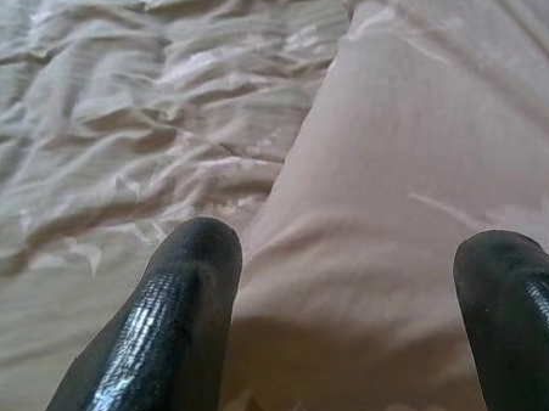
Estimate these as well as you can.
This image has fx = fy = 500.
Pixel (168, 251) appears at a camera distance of 84 mm.
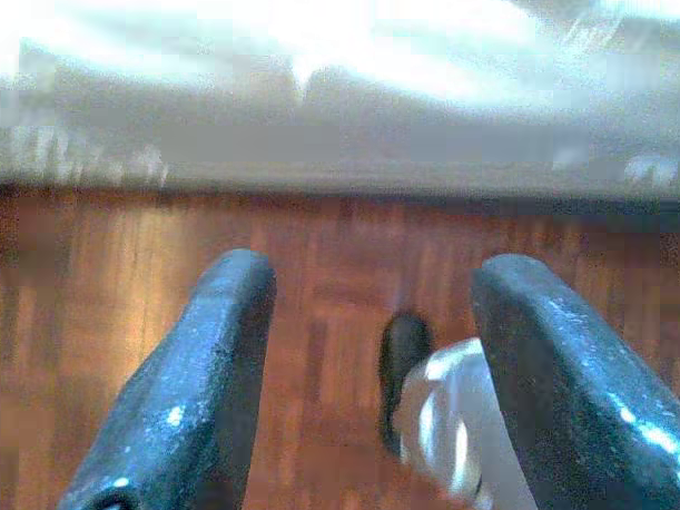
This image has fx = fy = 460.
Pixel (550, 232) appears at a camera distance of 650 mm.
